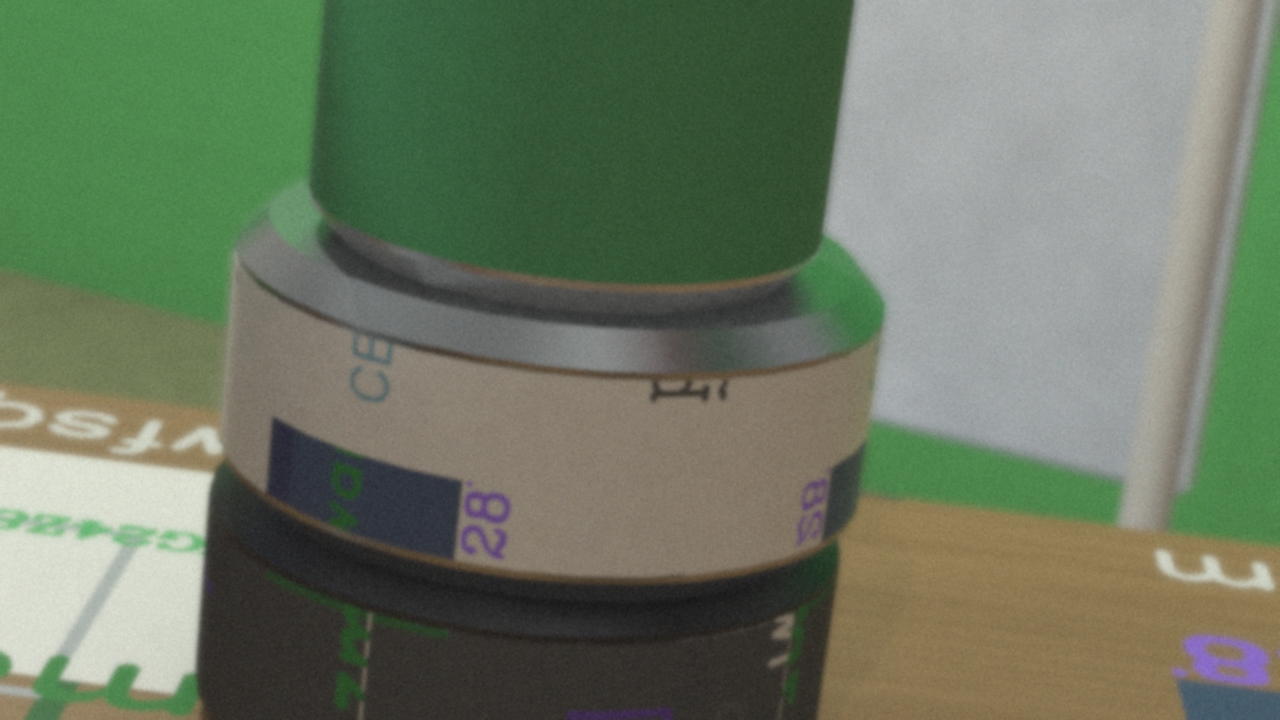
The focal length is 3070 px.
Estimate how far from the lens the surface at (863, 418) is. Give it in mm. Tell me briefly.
Roughly 393 mm.

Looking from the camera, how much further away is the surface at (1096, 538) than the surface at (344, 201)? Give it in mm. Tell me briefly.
Close to 145 mm.

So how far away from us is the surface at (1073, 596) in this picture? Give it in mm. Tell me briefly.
Somewhere near 492 mm.

